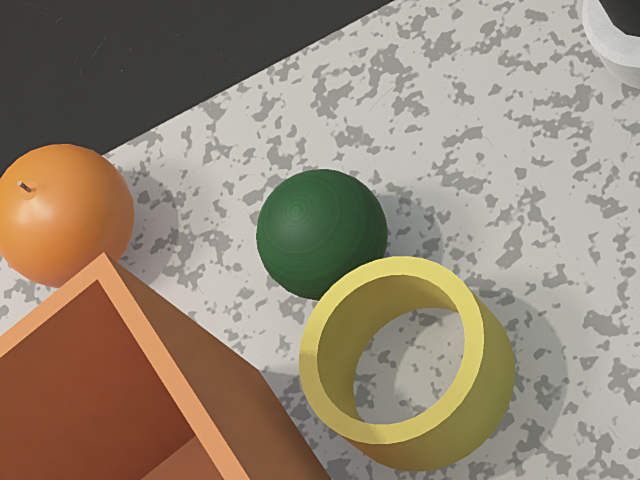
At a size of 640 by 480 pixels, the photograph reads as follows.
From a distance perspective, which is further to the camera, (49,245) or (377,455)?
(49,245)

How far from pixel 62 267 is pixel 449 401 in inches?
9.27

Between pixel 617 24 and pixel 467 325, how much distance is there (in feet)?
0.55

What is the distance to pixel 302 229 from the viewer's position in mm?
1046

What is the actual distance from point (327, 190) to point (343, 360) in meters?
0.09

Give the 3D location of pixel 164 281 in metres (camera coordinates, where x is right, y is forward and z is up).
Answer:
(-0.084, 1.145, -0.022)

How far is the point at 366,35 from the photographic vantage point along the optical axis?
45.39 inches

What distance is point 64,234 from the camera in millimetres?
1107

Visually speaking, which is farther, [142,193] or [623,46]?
[142,193]

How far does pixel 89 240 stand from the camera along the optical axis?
3.647 ft

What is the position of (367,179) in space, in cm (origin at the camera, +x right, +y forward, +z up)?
(2.5, 111.9, 3.2)

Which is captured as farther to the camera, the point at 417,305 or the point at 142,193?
the point at 142,193

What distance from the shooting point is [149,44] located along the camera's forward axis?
6.513ft

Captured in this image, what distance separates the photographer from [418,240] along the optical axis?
3.590 feet

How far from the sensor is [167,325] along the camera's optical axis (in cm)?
96.8

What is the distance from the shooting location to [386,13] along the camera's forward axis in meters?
1.15

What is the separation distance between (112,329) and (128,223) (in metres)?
0.15

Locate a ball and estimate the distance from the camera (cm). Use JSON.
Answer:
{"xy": [319, 231], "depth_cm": 104.5}
